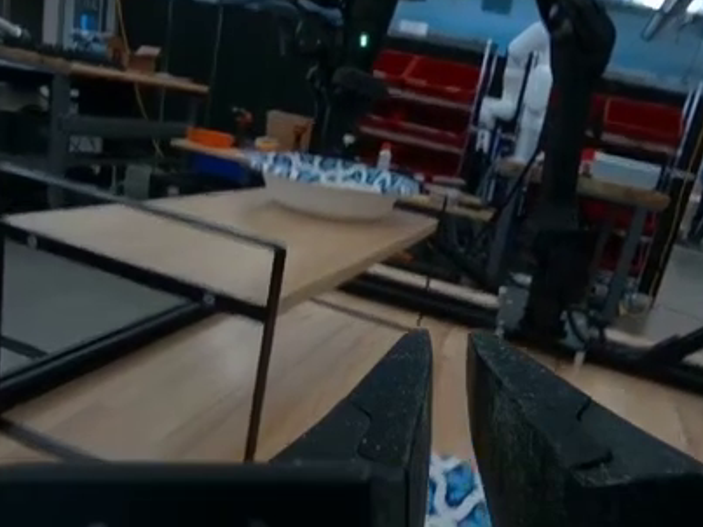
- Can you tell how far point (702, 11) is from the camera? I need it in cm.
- Approximately 380.7cm.
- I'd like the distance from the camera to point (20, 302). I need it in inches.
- I'd say 107.4in.
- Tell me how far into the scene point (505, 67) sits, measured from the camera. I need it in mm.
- Estimated at 2934mm.
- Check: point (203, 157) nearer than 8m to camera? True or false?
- True.
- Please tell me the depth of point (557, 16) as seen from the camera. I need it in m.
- The depth is 0.654m.
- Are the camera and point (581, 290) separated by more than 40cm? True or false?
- True.
